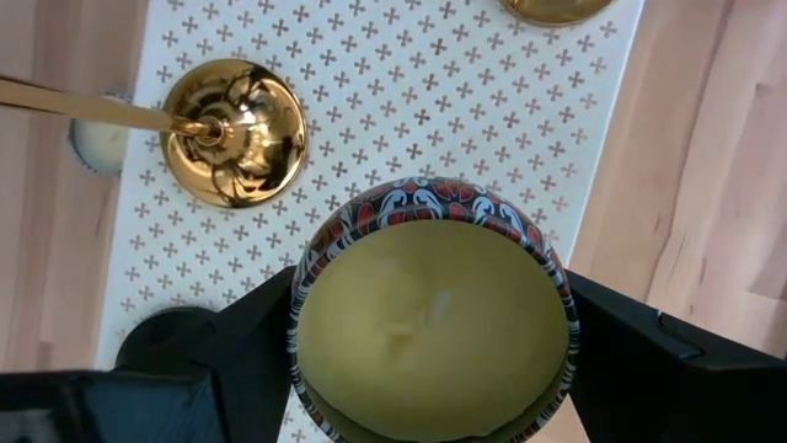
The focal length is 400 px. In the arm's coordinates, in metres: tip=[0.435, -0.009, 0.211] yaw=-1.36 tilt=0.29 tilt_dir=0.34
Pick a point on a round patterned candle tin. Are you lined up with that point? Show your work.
Round patterned candle tin: pixel (429, 326)
Where the gripper would land: (430, 290)
Error right in the picture ≈ -0.002 m
Error up in the picture ≈ -0.003 m
Picture right, in the arm's axes = (cos(yaw), sin(yaw)) = (cos(-1.36), sin(-1.36)) = (0.209, -0.978)
Picture up, in the arm's axes = (-sin(yaw), cos(yaw)) = (0.978, 0.209)
Move = error right × picture right + error up × picture up = -0.002 × (0.209, -0.978) + (-0.003) × (0.978, 0.209) = (-0.003, 0.001) m
Target = tip + move = (0.435, -0.009) + (-0.003, 0.001) = (0.432, -0.008) m
Length of the move = √((-0.003)² + 0.001²) = 0.003 m
Lined up (within 0.02 m)? 0.003 < 0.02, so yes
